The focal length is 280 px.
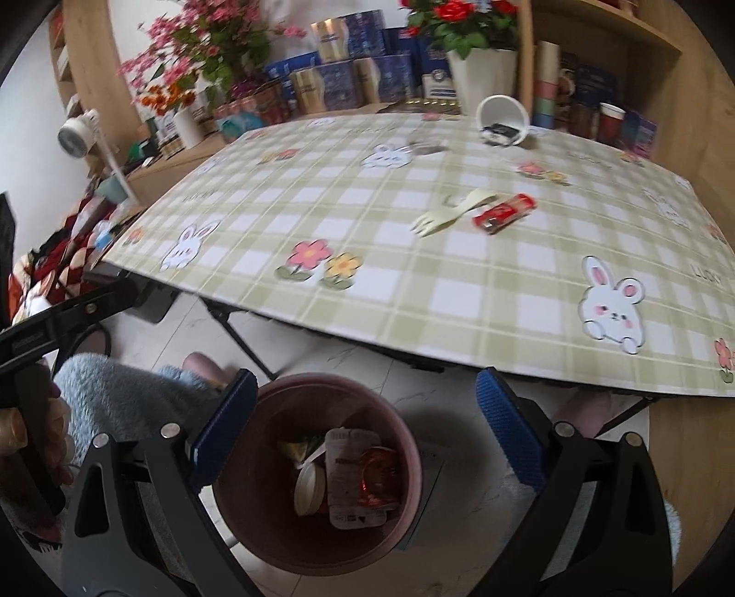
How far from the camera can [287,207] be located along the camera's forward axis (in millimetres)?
326

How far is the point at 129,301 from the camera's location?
0.419 feet

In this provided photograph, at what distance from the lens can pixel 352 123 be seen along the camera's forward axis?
21.02 inches

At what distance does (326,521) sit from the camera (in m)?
0.315

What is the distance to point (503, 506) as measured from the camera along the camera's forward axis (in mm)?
429

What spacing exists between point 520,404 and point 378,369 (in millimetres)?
645

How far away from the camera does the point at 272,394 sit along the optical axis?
34.4 centimetres

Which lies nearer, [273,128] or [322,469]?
[322,469]

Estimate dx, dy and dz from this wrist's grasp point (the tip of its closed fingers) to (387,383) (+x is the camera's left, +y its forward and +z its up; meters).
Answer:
(-0.048, 0.548, -0.184)

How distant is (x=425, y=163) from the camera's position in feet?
1.146

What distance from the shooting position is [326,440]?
0.395 meters

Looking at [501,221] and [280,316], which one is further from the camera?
[501,221]

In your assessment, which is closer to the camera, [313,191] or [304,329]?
[304,329]

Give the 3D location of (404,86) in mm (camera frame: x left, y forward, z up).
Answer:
(-112, 684, 632)

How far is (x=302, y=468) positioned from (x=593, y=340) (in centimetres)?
43.5

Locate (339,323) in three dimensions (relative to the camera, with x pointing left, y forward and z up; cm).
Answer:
(2.1, 20.5, -2.2)

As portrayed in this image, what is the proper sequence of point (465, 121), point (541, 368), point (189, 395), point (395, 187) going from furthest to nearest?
1. point (465, 121)
2. point (189, 395)
3. point (395, 187)
4. point (541, 368)

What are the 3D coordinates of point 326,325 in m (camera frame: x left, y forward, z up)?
(0.031, 0.206, -0.023)

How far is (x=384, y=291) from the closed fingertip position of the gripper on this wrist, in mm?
97

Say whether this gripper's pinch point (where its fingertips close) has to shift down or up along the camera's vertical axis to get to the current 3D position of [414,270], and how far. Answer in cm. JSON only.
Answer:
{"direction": "up", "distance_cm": 5.6}

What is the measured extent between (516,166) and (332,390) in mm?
395

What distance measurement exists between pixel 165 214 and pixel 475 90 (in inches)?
27.69

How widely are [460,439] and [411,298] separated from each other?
502 millimetres

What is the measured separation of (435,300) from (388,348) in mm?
51

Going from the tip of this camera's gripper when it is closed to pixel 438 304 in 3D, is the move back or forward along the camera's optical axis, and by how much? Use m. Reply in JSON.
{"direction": "forward", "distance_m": 0.073}

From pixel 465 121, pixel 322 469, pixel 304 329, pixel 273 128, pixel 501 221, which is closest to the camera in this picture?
pixel 304 329

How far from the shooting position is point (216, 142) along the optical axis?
2.914 ft
